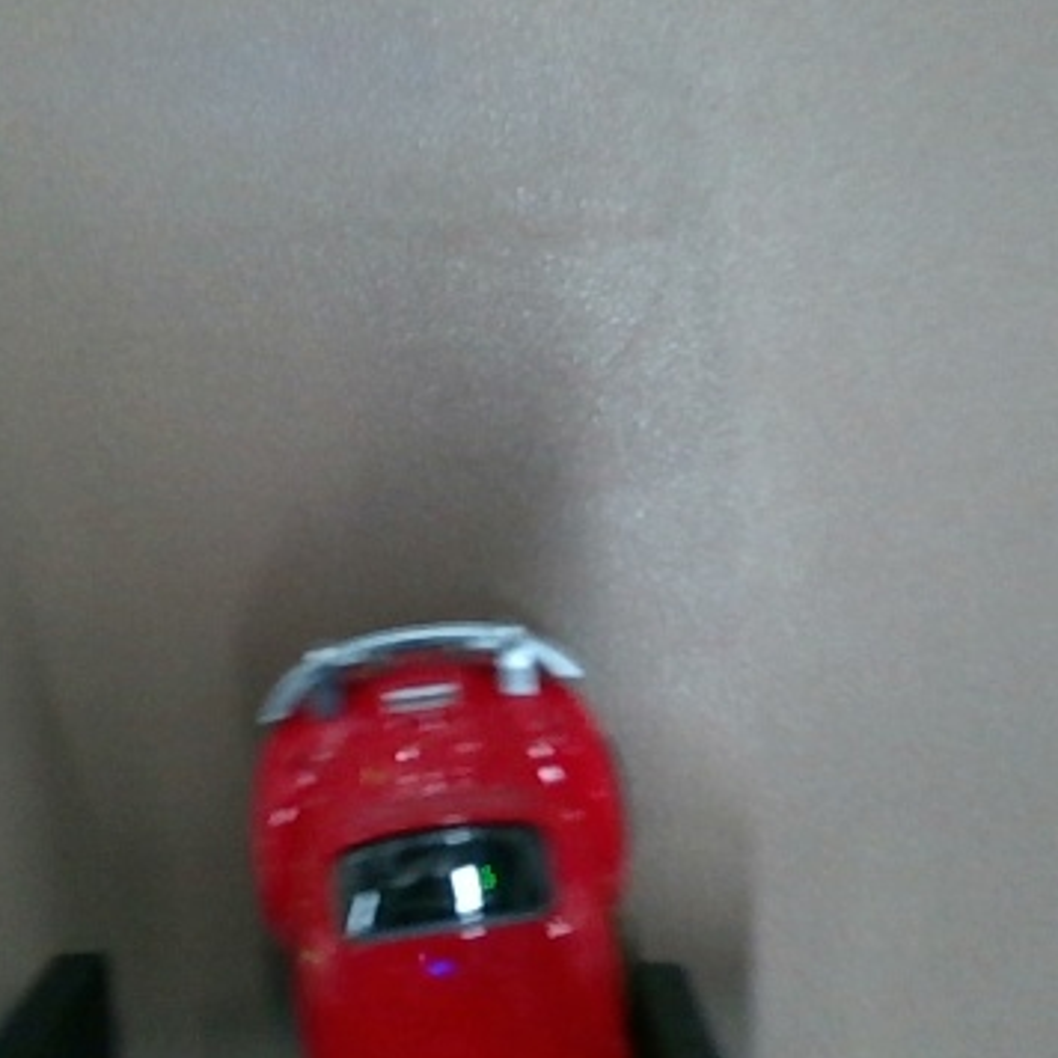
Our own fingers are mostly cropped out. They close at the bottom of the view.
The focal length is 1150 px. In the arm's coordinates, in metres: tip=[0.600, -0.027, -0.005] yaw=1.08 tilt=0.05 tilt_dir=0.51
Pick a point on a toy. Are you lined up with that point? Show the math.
Toy: at (447, 1005)
Going straight down, the gripper lands at: (374, 1011)
Error right in the picture ~ 0.008 m
Error up in the picture ~ 0.020 m
Picture right, in the arm's axes = (cos(yaw), sin(yaw)) = (cos(1.08), sin(1.08)) = (0.471, 0.882)
Picture up, in the arm's axes = (-sin(yaw), cos(yaw)) = (-0.882, 0.471)
Move = error right * picture right + error up * picture up = 0.008 * (0.471, 0.882) + 0.020 * (-0.882, 0.471) = (-0.014, 0.016) m
New position = tip + move = (0.600, -0.027) + (-0.014, 0.016) = (0.586, -0.011) m
Distance to move = sqrt((-0.014)**2 + 0.016**2) = 0.021 m
Lined up (within 0.02 m)? 0.021 >= 0.02, so no
